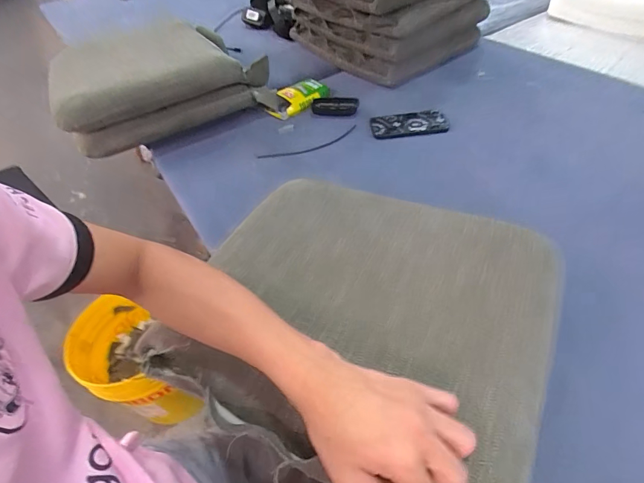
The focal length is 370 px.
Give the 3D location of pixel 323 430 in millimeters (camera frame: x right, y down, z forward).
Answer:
(1, 148, 290)

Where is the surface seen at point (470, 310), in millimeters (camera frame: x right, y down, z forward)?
(165, 76, 412)

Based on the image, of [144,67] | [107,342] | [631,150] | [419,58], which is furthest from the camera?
[107,342]

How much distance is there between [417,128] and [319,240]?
398 mm

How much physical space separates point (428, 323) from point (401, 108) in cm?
67.8

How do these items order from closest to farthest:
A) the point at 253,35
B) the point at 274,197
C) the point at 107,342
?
the point at 274,197, the point at 107,342, the point at 253,35

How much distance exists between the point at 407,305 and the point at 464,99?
0.632 metres

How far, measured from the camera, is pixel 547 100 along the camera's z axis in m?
0.824

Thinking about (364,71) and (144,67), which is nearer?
(144,67)

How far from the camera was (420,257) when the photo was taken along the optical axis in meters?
0.475

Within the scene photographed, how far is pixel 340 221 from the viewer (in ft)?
1.791

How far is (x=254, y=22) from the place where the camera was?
1264 millimetres

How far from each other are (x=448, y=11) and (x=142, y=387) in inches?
46.12

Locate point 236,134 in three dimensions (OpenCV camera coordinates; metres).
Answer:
(-0.190, -0.238, 0.830)

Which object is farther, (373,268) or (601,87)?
(601,87)

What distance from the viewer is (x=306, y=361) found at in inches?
12.60

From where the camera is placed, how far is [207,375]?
1.349 ft

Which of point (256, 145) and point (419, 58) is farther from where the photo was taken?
point (419, 58)

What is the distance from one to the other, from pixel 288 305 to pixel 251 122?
1.785 feet

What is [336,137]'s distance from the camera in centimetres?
79.1

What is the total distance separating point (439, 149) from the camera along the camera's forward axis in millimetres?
758

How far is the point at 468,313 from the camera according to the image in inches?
16.11

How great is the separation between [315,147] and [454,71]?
0.473 meters
